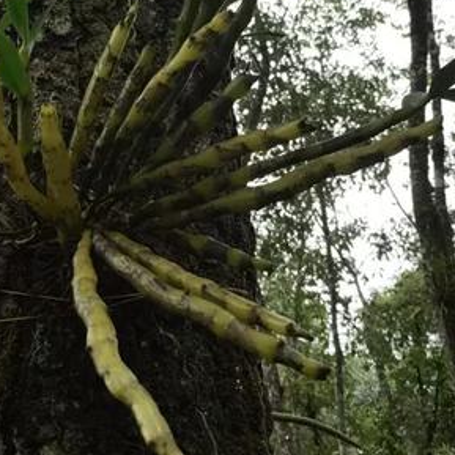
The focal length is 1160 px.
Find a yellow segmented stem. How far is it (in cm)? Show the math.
Pixel: (301, 178)
Edges: (147, 225), (440, 128)
Apparent span = sqrt((440 - 147)**2 + (225 - 128)**2) = 309 px
True span ~ 19.5 cm
Depth = focal length * true span / apparent span = 1160 * 19.5 / 309 = 73.2 cm
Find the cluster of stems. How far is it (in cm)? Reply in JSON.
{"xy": [173, 203], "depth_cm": 73.2}
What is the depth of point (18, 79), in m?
0.71
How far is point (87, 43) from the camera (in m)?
0.88
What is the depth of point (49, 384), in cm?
71.5
